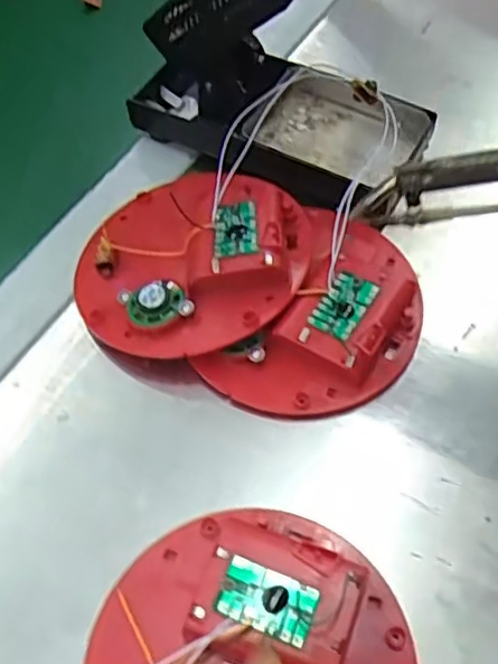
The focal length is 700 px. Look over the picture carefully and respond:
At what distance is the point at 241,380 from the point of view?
0.33 m

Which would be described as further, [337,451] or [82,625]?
[337,451]

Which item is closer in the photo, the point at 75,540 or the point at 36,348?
the point at 75,540

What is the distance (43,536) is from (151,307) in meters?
0.11

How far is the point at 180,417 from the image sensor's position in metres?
0.33

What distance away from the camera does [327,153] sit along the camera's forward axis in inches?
15.90

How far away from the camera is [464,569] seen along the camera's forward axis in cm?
28.3

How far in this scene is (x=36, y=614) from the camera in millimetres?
283

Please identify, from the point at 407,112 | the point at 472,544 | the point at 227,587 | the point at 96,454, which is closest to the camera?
the point at 227,587

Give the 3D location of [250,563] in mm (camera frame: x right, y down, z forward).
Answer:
(1, 88, 265)

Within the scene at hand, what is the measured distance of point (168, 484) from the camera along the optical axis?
0.30m

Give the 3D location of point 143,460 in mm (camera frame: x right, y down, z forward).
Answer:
(-47, 57, 312)

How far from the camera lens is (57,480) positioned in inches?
12.21

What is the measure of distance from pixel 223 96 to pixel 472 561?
0.960 feet

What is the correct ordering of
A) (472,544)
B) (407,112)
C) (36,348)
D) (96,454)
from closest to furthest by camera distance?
1. (472,544)
2. (96,454)
3. (36,348)
4. (407,112)

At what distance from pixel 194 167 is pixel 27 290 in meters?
0.13

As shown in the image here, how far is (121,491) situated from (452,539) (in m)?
0.14

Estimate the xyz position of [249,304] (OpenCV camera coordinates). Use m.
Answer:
(0.000, -0.013, 0.331)

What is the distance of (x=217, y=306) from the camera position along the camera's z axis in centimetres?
33.4

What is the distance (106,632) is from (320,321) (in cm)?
15.9

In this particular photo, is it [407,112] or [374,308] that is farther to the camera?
[407,112]

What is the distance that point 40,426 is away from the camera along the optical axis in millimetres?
327

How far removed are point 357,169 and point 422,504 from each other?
200 millimetres
